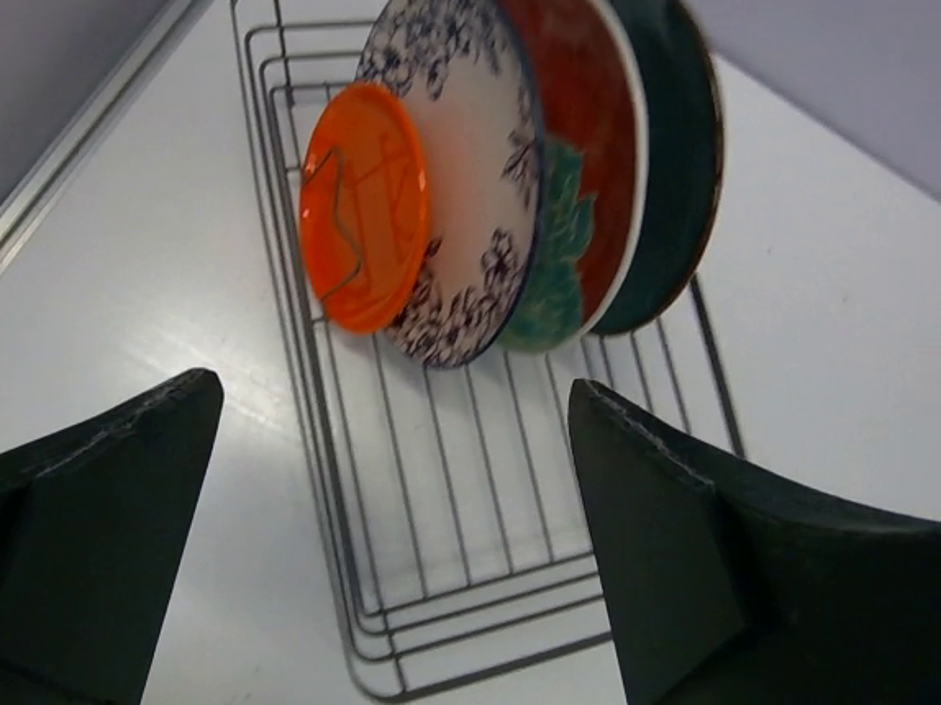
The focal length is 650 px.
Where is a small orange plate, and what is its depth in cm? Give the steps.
Pixel: (363, 192)
Endpoints: (364, 82), (364, 332)
Size in the image = 332 - 82 = 250 px
Physical size ≈ 14.4 cm
Depth = focal length * physical size / size in the image = 650 * 14.4 / 250 = 37.4 cm
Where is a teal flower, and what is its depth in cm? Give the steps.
Pixel: (550, 315)
Endpoints: (536, 351), (581, 161)
Size in the image = sqrt((581 - 536)^2 + (351 - 161)^2) = 195 px
Physical size ≈ 10.7 cm
Depth = focal length * physical size / size in the image = 650 * 10.7 / 195 = 35.7 cm
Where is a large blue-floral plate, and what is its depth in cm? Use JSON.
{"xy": [443, 48], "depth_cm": 33.2}
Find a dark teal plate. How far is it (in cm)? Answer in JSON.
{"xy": [684, 107], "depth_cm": 30.3}
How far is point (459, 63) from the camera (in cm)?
32.3
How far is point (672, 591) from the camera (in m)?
0.088
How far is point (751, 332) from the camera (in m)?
0.522
